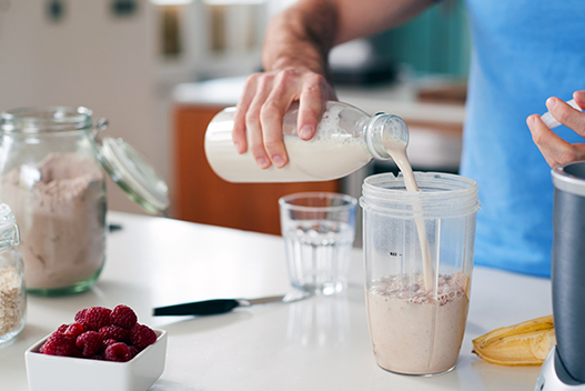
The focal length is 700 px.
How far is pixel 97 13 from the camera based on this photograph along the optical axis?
12.0 ft

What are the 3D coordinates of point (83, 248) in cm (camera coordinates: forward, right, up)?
(100, -30, -8)

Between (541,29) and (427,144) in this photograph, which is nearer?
(541,29)

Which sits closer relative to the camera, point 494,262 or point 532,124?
point 532,124

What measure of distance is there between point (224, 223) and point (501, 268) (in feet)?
7.03

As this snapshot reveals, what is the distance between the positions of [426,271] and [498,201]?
641mm

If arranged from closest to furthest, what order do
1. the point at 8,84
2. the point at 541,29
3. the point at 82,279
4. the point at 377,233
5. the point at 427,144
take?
1. the point at 377,233
2. the point at 82,279
3. the point at 541,29
4. the point at 427,144
5. the point at 8,84

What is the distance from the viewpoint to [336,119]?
2.82 feet

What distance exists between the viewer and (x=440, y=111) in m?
2.73

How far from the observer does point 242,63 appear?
15.7 feet

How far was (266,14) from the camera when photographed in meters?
5.00

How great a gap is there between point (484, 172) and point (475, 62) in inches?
8.9

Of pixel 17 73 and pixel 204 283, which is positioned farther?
pixel 17 73

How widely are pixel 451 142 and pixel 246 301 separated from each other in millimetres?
1854

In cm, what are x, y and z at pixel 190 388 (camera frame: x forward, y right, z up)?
(73, -11, -20)

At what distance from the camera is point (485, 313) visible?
37.1 inches

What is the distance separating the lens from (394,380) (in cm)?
75

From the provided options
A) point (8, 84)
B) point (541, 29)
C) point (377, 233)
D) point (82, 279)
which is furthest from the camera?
point (8, 84)

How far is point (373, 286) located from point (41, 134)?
0.54 m

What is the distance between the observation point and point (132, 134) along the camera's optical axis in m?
3.94

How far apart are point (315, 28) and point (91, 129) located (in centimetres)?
49

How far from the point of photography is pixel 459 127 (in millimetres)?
2679

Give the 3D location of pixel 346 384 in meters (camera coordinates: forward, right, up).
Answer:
(0.73, 0.06, -0.20)
